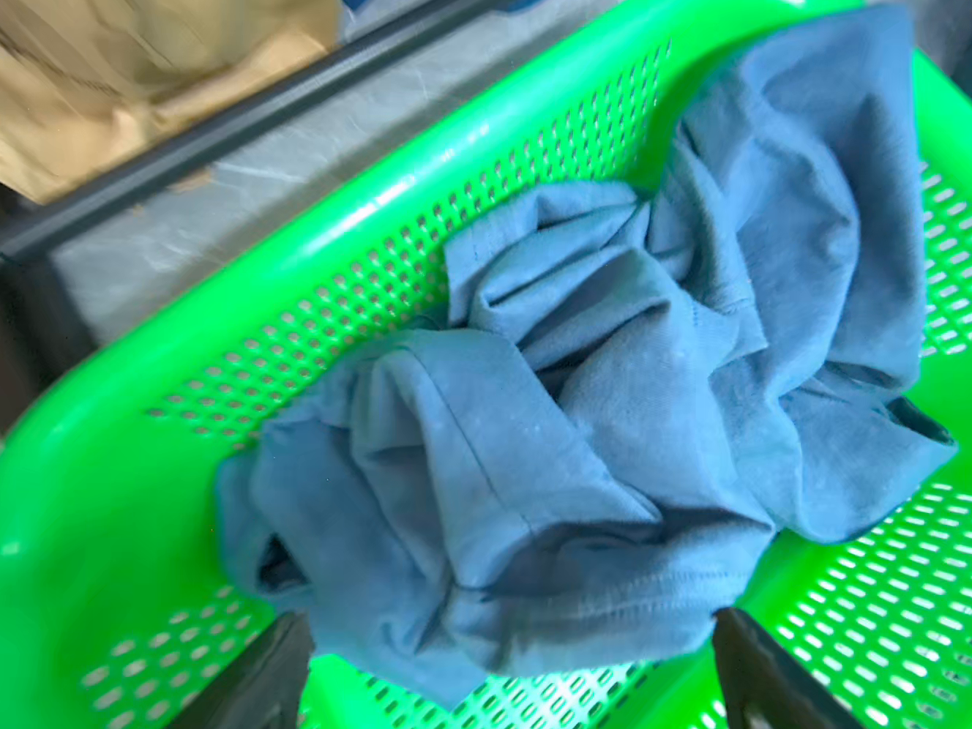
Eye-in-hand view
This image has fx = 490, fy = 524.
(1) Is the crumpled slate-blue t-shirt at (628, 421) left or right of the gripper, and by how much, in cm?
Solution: right 3.5
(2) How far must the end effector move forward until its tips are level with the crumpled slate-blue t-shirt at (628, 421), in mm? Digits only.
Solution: 69
